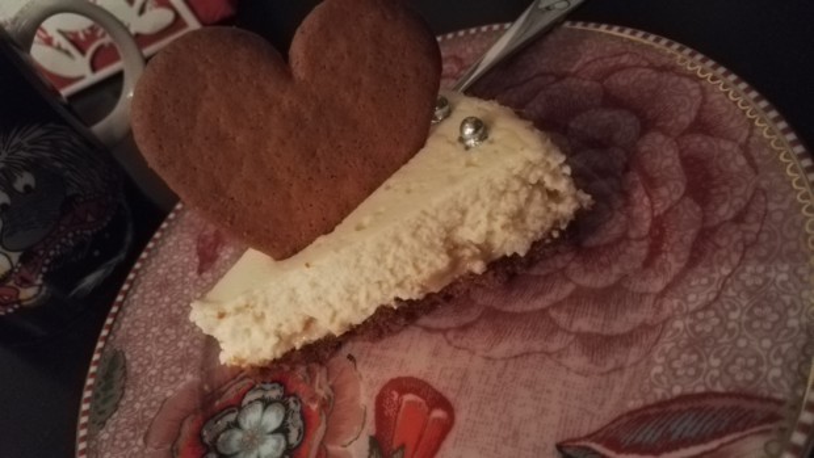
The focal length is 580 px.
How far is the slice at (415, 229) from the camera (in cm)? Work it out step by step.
Edge pixels: (227, 365), (536, 126)
Real span ≈ 11.3 cm
Span in the image = √((536 - 227)² + (365 - 126)²) = 391 px
Depth = focal length × real span / span in the image = 580 × 11.3 / 391 = 16.8 cm
